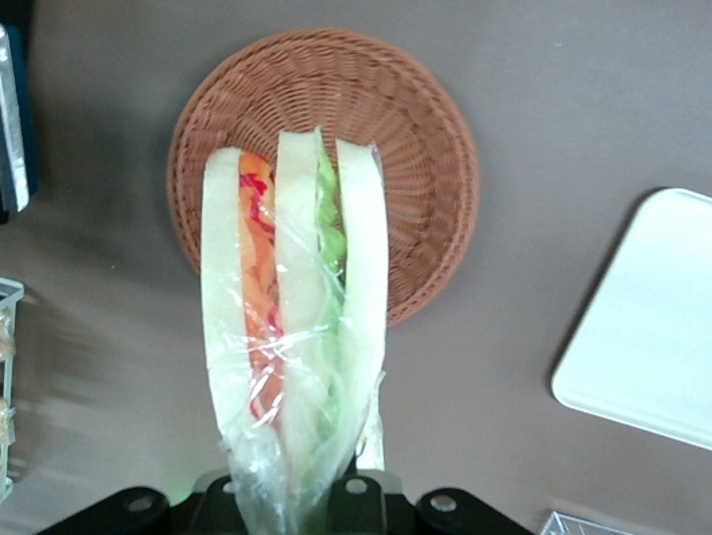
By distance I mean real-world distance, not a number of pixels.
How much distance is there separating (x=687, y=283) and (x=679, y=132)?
0.158m

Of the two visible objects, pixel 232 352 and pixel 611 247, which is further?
pixel 611 247

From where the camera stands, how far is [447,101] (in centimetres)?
46.0

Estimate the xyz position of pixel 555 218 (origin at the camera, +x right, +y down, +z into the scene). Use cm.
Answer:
(20.4, -4.9, 53.8)

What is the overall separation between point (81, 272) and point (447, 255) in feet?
1.331

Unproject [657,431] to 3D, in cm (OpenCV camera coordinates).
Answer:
(35.4, 19.3, 61.0)

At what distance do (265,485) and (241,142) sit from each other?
0.460 metres

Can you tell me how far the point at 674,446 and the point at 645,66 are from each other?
434mm

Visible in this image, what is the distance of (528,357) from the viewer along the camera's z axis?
591mm

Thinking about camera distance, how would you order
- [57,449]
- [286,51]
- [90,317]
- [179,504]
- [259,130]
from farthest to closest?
[57,449] > [90,317] > [259,130] > [286,51] > [179,504]

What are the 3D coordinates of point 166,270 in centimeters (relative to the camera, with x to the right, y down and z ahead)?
(-21.1, 0.3, 57.7)

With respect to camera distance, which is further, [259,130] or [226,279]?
[259,130]

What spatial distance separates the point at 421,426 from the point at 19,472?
21.09 inches

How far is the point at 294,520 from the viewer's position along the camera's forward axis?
108mm

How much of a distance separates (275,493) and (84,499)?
72.8cm

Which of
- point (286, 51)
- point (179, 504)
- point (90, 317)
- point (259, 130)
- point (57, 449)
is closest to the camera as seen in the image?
point (179, 504)

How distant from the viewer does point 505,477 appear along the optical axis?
64.5 cm

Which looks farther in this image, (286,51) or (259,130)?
(259,130)

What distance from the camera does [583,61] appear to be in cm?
48.8

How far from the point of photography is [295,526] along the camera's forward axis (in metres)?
0.108

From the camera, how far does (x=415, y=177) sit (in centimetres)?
52.7

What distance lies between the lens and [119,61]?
50.7cm

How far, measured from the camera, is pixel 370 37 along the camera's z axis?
0.489 m
